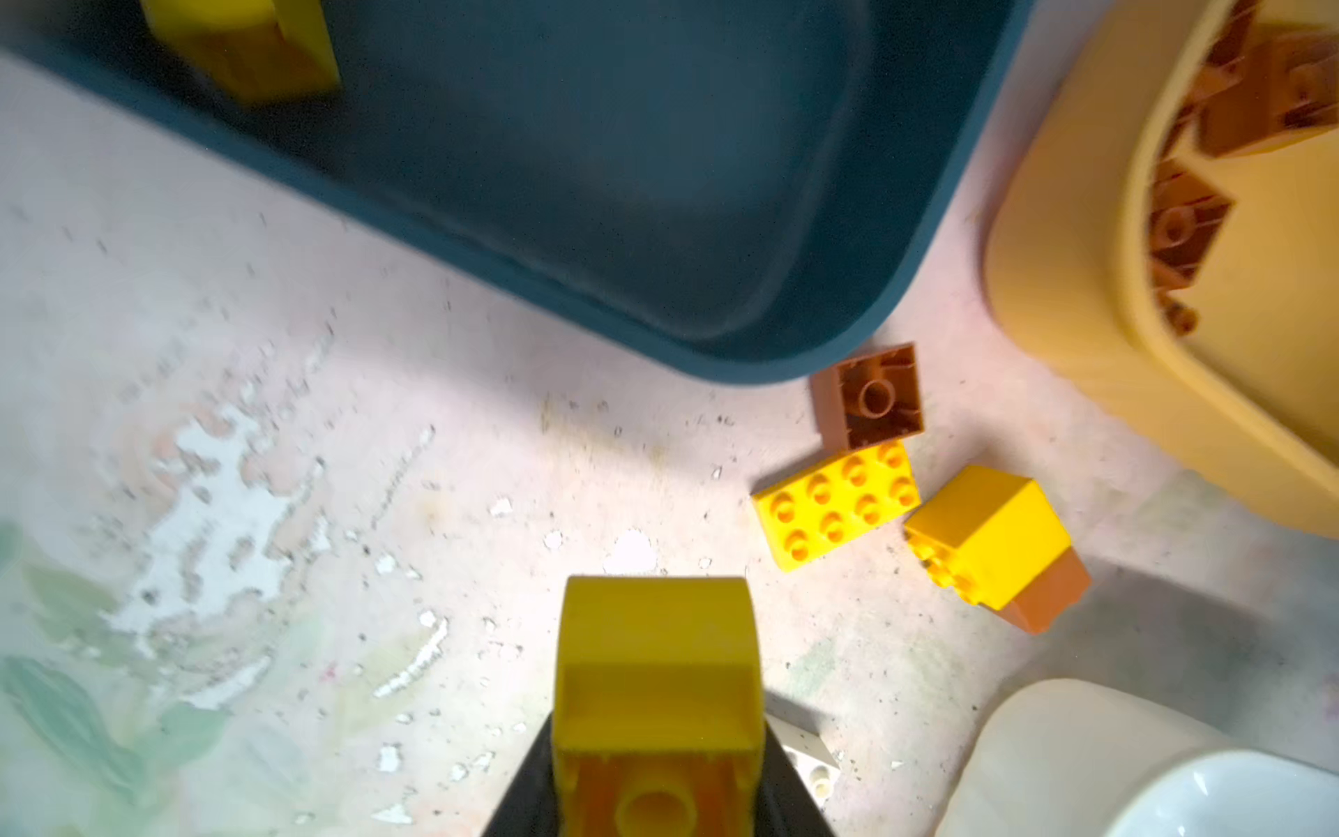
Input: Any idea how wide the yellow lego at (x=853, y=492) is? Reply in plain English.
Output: It's about 3.3 centimetres across.
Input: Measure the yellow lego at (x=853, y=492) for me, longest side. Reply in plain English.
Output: It measures roughly 6.5 centimetres.
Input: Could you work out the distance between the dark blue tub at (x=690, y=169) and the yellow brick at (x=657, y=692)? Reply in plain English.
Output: About 16.1 centimetres apart.
